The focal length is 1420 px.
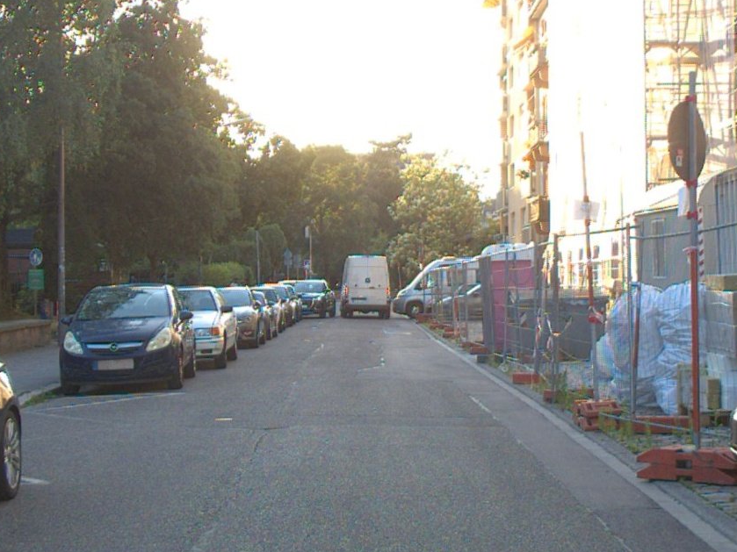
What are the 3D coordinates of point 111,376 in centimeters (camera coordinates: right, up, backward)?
(-354, -133, -1956)

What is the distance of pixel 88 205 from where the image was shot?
146 ft

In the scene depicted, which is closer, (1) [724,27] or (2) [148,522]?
(2) [148,522]

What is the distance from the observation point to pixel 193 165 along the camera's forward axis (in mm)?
45356

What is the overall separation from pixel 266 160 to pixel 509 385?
174 ft

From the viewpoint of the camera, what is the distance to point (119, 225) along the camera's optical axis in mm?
44648

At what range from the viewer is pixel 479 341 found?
3228 cm

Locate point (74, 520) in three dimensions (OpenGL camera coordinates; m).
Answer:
(-1.89, -1.50, -9.14)

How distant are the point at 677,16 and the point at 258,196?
128 feet

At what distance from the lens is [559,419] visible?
15.8 metres

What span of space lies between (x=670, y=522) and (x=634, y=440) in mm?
4406

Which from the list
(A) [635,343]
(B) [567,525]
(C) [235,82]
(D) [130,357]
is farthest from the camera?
(C) [235,82]

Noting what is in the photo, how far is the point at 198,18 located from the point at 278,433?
3569 cm

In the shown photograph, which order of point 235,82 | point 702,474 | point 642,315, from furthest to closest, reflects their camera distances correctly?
1. point 235,82
2. point 642,315
3. point 702,474

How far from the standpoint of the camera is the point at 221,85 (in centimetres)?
7304

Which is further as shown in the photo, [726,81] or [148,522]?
[726,81]

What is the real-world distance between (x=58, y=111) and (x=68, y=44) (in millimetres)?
1446

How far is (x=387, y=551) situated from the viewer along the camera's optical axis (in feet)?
26.2

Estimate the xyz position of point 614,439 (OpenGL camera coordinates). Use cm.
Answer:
(235, -149, -1352)

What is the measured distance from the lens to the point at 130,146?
47649 mm

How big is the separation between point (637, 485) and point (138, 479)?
3823mm

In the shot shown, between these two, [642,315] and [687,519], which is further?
[642,315]

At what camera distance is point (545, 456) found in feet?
40.3
